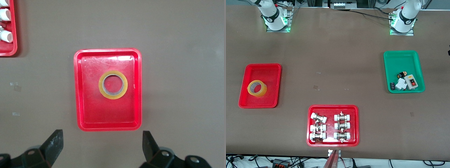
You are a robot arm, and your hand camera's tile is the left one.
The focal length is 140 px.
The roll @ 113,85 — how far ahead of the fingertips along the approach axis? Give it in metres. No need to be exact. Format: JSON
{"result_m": 0.41}

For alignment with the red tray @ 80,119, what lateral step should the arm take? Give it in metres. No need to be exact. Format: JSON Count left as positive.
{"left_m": 0.12}

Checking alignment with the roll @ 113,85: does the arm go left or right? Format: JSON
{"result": "right"}

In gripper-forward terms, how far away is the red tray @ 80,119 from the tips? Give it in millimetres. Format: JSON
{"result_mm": 387}

